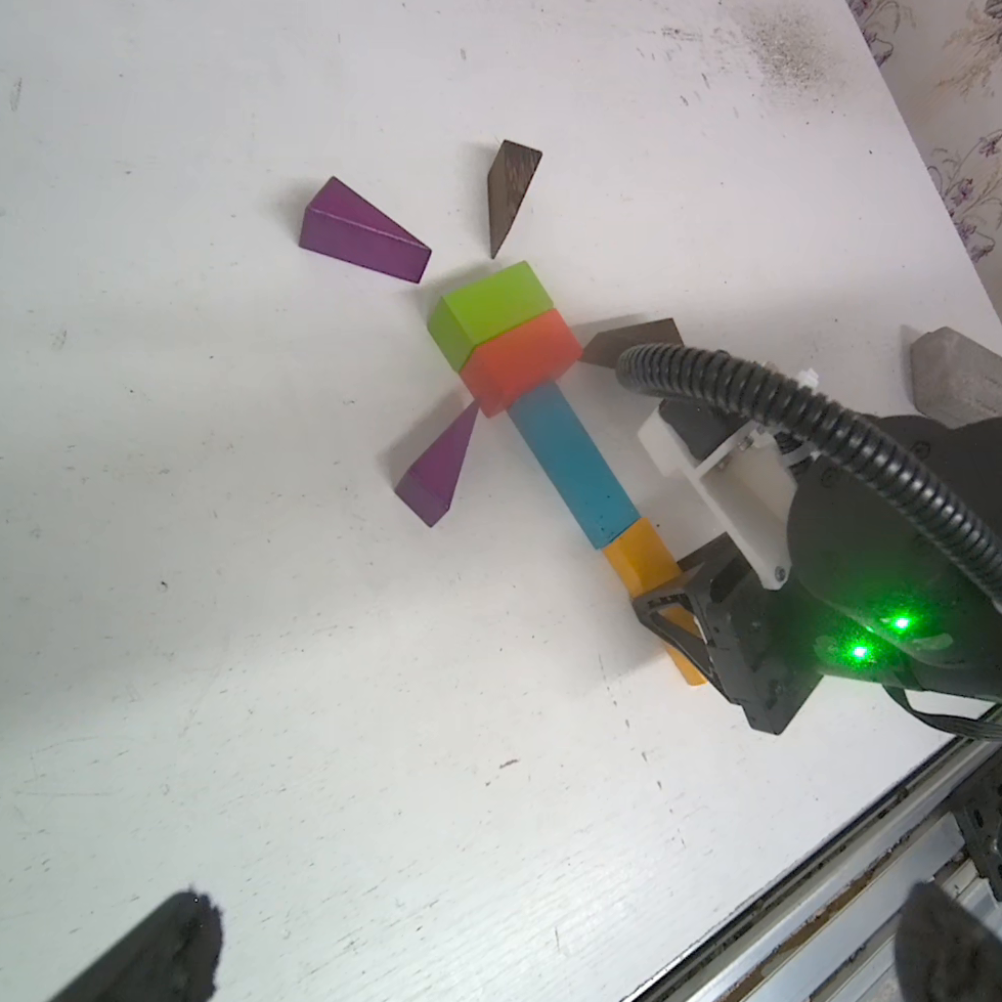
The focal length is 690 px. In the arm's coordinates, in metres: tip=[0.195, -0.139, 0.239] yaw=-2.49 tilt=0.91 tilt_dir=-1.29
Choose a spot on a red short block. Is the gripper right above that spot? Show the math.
Red short block: pixel (519, 364)
Spot straight below the gripper: (331, 846)
Error right in the image ≈ 0.068 m
Error up in the image ≈ 0.220 m
Image right, in the arm's axes = (cos(yaw), sin(yaw)) = (cos(-2.49), sin(-2.49)) = (-0.795, -0.606)
Image up, in the arm's axes = (-sin(yaw), cos(yaw)) = (0.606, -0.795)
Move = error right · image right + error up · image up = 0.068 · (-0.795, -0.606) + 0.220 · (0.606, -0.795) = (0.079, -0.216) m
New position = tip + move = (0.195, -0.139) + (0.079, -0.216) = (0.274, -0.355) m
Length of the move = √(0.079² + (-0.216)²) = 0.230 m
Lined up (within 0.02 m)? 0.230 ≥ 0.02, so no
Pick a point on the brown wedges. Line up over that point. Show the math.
Brown wedges: pixel (511, 194)
Spot straight below the gripper: (331, 846)
Error right in the image ≈ 0.063 m
Error up in the image ≈ 0.330 m
Image right, in the arm's axes = (cos(yaw), sin(yaw)) = (cos(-2.49), sin(-2.49)) = (-0.795, -0.606)
Image up, in the arm's axes = (-sin(yaw), cos(yaw)) = (0.606, -0.795)
Move = error right · image right + error up · image up = 0.063 · (-0.795, -0.606) + 0.330 · (0.606, -0.795) = (0.150, -0.301) m
New position = tip + move = (0.195, -0.139) + (0.150, -0.301) = (0.345, -0.440) m
Length of the move = √(0.150² + (-0.301)²) = 0.336 m
Lined up already (within 0.02 m)? 0.336 ≥ 0.02, so no
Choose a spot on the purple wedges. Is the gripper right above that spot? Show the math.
Purple wedges: pixel (364, 231)
Spot straight below the gripper: (331, 846)
Error right in the image ≈ -0.018 m (as if seen from straight overhead; perspective puts the point's pixel right of the landing spot)
Error up in the image ≈ 0.269 m
Image right, in the arm's axes = (cos(yaw), sin(yaw)) = (cos(-2.49), sin(-2.49)) = (-0.795, -0.606)
Image up, in the arm's axes = (-sin(yaw), cos(yaw)) = (0.606, -0.795)
Move = error right · image right + error up · image up = -0.018 · (-0.795, -0.606) + 0.269 · (0.606, -0.795) = (0.177, -0.203) m
New position = tip + move = (0.195, -0.139) + (0.177, -0.203) = (0.372, -0.342) m
Length of the move = √(0.177² + (-0.203)²) = 0.269 m
Lined up (within 0.02 m)? 0.269 ≥ 0.02, so no
